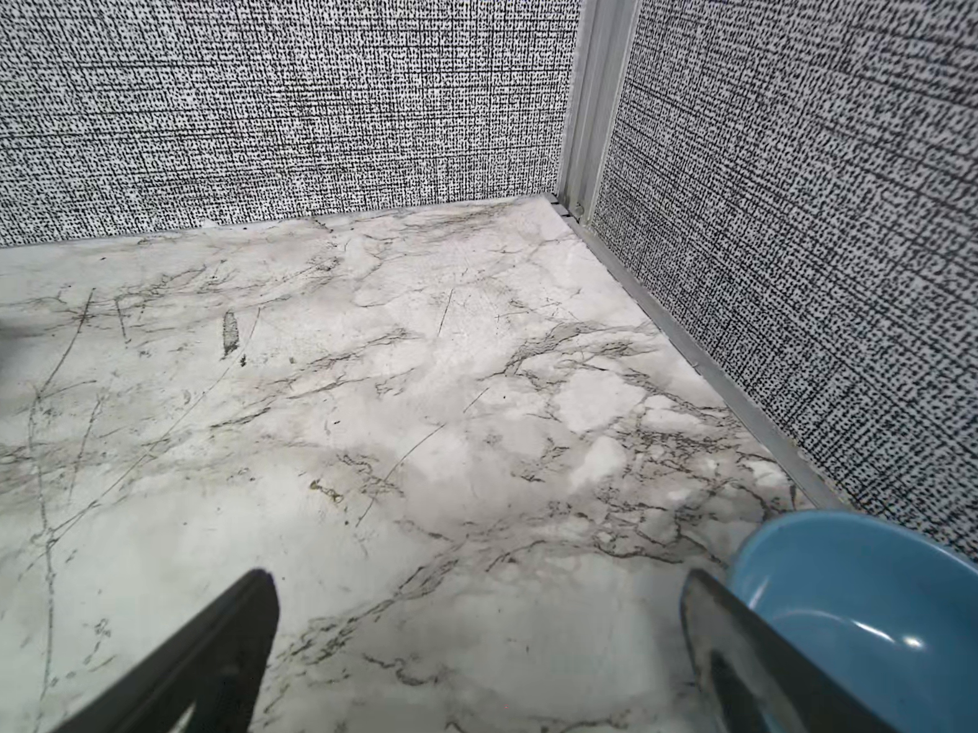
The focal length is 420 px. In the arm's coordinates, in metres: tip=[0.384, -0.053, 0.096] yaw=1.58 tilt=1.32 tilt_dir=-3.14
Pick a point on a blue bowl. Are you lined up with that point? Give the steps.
Blue bowl: at (934, 644)
Spot straight below the gripper: (475, 701)
Gap right in the image ≈ 0.175 m
Gap up in the image ≈ 0.018 m
Image right, in the arm's axes = (cos(yaw), sin(yaw)) = (cos(1.58), sin(1.58)) = (-0.009, 1.000)
Image up, in the arm's axes = (-sin(yaw), cos(yaw)) = (-1.000, -0.009)
Move = gap right × image right + gap up × image up = 0.175 × (-0.009, 1.000) + 0.018 × (-1.000, -0.009) = (-0.020, 0.175) m
Goal = tip + move = (0.384, -0.053) + (-0.020, 0.175) = (0.364, 0.122) m
Distance to move = √((-0.020)² + 0.175²) = 0.176 m
Lined up (within 0.02 m)? 0.176 ≥ 0.02, so no
